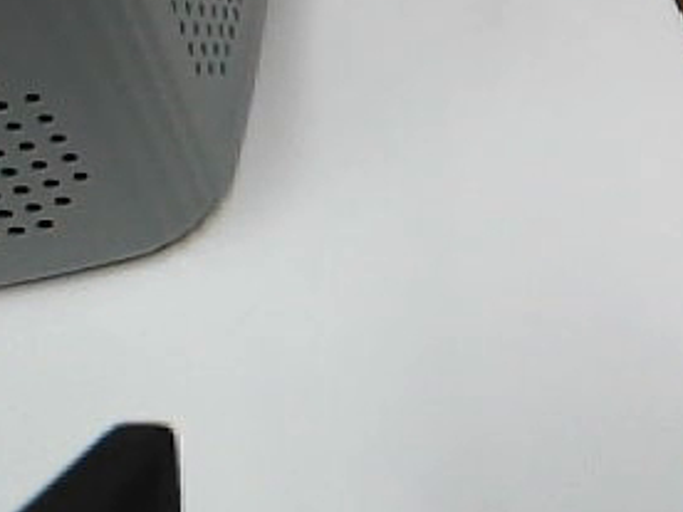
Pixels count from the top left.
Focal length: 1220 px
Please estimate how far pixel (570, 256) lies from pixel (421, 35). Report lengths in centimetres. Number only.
13.7
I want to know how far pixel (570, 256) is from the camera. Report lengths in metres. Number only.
0.441
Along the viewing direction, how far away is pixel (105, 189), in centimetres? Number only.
43.8
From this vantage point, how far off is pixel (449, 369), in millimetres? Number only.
423
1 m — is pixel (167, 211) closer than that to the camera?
yep
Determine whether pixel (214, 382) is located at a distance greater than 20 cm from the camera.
yep
